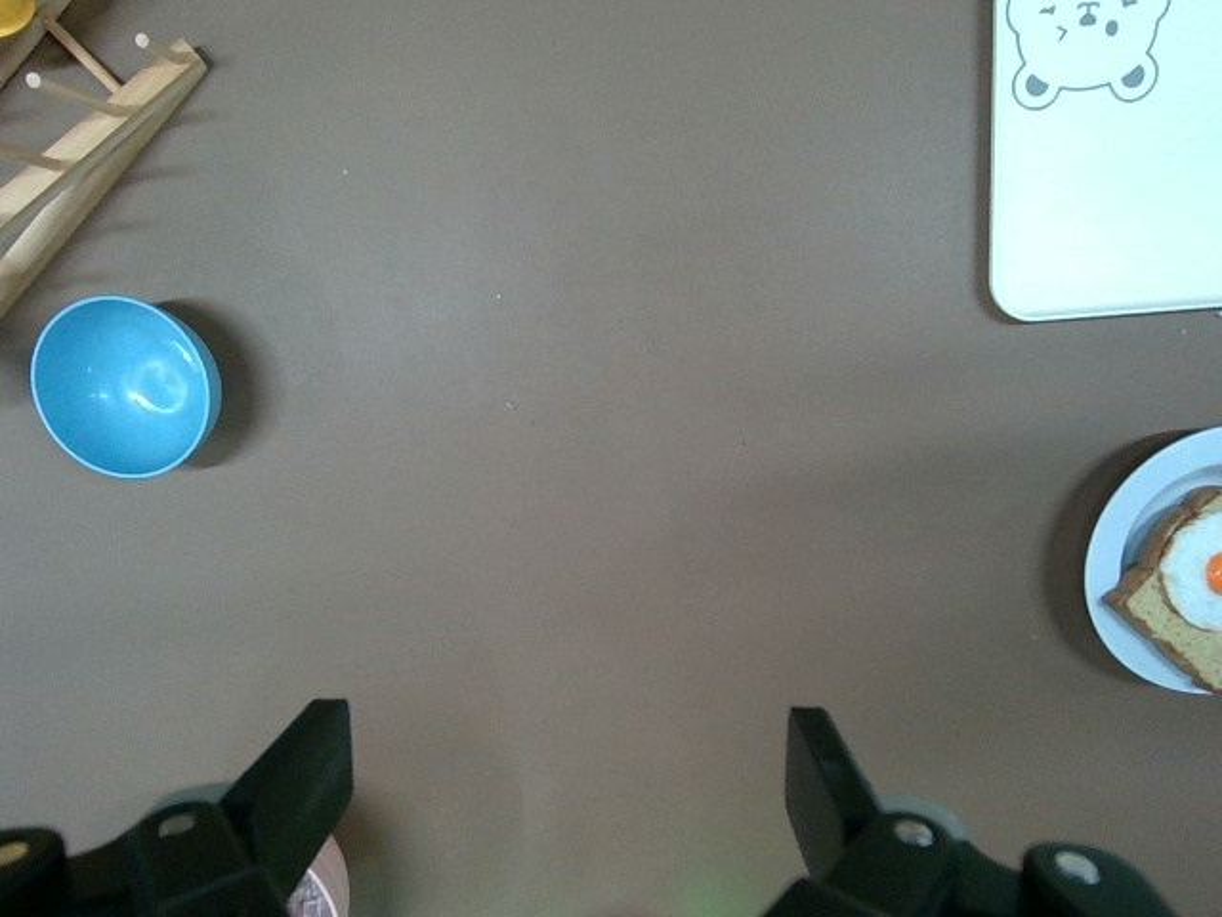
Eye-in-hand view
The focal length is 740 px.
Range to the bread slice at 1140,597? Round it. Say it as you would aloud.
Fifty-seven centimetres.
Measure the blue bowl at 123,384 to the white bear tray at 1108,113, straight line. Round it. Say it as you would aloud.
Seventy-nine centimetres.
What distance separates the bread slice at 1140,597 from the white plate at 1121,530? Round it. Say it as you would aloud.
Five centimetres.
